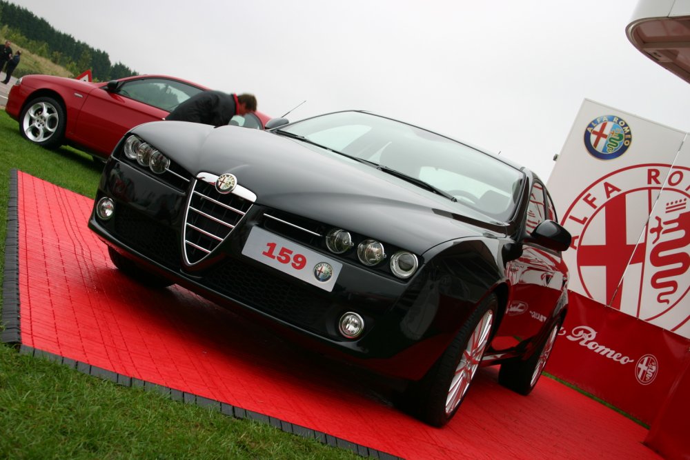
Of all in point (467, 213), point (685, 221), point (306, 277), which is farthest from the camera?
point (685, 221)

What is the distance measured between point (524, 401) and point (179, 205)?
3.98 metres

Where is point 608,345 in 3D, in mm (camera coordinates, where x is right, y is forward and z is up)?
(3006, 9406, -1324)

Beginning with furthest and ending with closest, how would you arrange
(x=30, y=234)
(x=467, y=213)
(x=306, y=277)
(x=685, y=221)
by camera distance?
(x=685, y=221), (x=30, y=234), (x=467, y=213), (x=306, y=277)

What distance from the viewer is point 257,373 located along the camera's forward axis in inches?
158

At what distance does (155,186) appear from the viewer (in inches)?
164

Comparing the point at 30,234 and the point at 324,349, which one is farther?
the point at 30,234

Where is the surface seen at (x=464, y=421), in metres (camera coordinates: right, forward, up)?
(0.73, 4.99, -1.16)

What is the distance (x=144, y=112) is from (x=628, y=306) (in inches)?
267

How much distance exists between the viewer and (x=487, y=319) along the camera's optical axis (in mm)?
4395

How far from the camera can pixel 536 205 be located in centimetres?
562

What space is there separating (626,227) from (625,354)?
5.08 feet

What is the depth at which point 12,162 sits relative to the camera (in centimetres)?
873

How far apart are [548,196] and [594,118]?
4.44 metres

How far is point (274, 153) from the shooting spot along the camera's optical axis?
4.39 meters

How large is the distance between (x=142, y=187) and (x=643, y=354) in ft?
21.4

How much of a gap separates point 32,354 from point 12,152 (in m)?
7.25

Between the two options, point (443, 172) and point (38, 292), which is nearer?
point (38, 292)

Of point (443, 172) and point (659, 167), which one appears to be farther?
point (659, 167)

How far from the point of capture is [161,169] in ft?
13.9

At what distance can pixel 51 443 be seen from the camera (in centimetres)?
241

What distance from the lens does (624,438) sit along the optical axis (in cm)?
712

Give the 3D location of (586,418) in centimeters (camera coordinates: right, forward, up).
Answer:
(219, 746, -171)
